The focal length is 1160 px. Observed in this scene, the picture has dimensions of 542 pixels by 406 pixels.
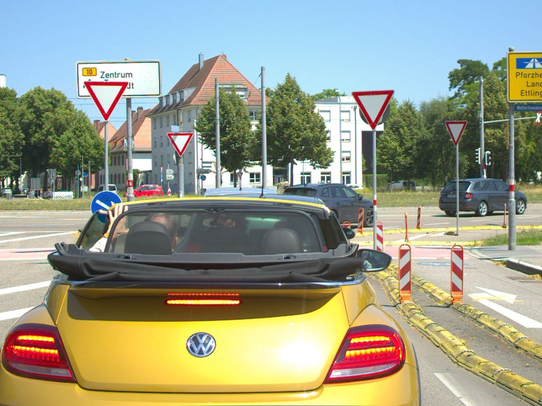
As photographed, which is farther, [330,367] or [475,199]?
[475,199]

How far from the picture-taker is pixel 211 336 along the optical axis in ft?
14.6

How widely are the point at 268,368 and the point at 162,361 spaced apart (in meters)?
0.40

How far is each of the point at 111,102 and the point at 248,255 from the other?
16009mm

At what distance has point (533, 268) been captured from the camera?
20.4 meters

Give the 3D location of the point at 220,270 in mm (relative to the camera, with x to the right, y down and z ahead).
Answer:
(-213, 281, 4881)

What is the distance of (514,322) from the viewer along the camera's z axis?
1307 centimetres

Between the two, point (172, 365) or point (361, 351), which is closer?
point (172, 365)

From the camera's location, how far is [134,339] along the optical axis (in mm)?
4492

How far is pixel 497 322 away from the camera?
12.4m

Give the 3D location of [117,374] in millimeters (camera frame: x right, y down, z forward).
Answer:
(-574, 636, 4336)

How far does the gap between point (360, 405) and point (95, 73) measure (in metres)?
21.7

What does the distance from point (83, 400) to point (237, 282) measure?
834 mm

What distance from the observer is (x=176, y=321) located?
4517 mm

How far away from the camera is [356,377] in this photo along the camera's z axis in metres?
4.48

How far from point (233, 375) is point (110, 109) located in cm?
1738

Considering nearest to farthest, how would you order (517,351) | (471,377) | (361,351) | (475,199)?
(361,351)
(471,377)
(517,351)
(475,199)

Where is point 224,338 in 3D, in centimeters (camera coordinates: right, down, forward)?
(-18, 52, 450)

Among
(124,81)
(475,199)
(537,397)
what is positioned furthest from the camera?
(475,199)

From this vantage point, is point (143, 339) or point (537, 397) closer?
point (143, 339)

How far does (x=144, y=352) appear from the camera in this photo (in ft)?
14.5

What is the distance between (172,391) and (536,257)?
2004 cm

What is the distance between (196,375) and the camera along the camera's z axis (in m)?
4.31
